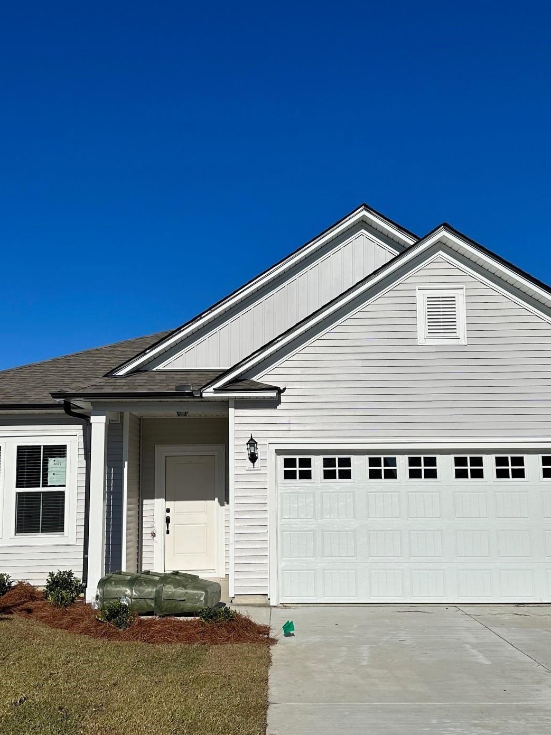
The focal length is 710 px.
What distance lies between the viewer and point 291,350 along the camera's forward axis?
11299 mm

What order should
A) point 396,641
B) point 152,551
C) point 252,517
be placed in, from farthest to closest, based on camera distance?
1. point 152,551
2. point 252,517
3. point 396,641

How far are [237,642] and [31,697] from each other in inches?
113

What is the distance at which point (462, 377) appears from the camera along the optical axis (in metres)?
11.3

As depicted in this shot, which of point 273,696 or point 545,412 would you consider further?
point 545,412

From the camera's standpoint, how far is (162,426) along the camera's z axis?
13366mm

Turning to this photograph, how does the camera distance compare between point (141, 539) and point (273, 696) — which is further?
point (141, 539)

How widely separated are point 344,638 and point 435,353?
477 centimetres

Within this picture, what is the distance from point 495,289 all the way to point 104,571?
7.58 metres

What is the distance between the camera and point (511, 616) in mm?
9987

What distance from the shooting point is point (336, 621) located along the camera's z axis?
380 inches

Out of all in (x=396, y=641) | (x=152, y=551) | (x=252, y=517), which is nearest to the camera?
(x=396, y=641)

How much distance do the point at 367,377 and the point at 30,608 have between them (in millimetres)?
6193

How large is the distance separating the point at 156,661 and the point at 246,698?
1724mm

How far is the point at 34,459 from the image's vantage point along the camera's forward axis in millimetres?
12549

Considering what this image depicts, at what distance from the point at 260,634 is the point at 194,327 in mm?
6141

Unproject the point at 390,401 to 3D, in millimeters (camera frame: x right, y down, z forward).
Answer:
(1810, 540, 11247)

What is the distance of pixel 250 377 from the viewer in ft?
36.7

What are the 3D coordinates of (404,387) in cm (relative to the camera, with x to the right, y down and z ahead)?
(205, 32, 1129)

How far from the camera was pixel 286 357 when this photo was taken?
11.3 metres

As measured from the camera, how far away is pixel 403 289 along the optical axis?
11.5 meters

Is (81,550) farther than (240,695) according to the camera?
Yes

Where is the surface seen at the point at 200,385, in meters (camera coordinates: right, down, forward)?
(-1.23, 0.30, 11.72)
